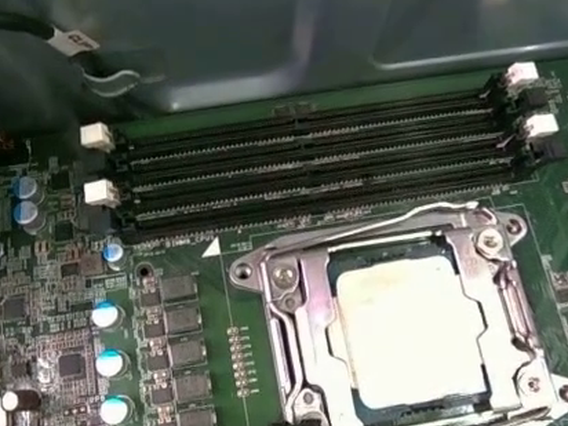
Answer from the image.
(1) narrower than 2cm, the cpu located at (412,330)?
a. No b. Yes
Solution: a
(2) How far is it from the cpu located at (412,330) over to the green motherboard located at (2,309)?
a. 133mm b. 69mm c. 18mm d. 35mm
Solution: a
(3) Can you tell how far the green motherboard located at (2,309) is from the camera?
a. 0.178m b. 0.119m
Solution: a
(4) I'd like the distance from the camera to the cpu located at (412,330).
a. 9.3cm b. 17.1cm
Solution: b
